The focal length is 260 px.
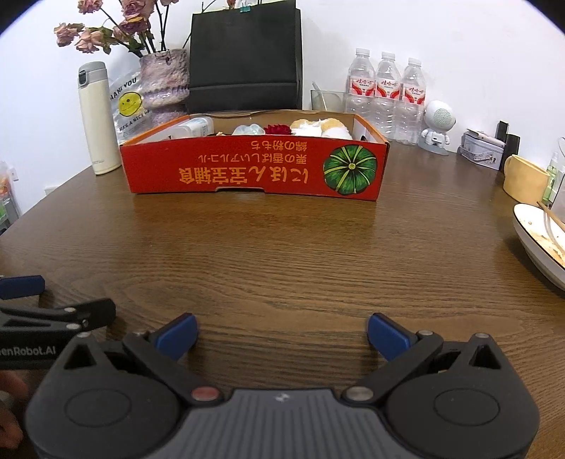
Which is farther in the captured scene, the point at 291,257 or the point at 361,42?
the point at 361,42

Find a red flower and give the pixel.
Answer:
(277,129)

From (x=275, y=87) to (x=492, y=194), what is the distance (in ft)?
1.535

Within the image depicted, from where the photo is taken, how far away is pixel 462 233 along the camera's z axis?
0.792 ft

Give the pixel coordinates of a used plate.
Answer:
[540,240]

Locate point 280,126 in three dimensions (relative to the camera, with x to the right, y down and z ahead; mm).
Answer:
(-5, -201, 378)

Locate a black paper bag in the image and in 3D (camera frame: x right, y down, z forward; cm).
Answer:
[245,57], at (-8.0, -41.8, 43.4)

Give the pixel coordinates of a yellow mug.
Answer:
(523, 180)

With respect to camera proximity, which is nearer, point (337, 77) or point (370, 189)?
point (370, 189)

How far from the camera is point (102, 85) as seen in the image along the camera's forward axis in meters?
0.317

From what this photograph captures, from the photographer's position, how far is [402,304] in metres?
0.169

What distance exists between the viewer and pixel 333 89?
54.1 centimetres

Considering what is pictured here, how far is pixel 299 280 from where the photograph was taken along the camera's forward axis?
189 millimetres

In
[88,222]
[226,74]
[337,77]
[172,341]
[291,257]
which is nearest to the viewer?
[172,341]

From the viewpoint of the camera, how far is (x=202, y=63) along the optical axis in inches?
17.71

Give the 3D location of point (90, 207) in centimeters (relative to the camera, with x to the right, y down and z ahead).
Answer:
(-27.7, -6.9, 29.7)

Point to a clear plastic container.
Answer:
[192,127]

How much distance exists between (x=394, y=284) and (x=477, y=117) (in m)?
0.656

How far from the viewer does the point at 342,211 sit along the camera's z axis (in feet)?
0.879

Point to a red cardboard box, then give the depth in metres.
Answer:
(254, 170), 0.277 metres

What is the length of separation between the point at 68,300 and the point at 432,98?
0.775m

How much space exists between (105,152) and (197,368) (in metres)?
0.467

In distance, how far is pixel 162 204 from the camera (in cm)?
28.5
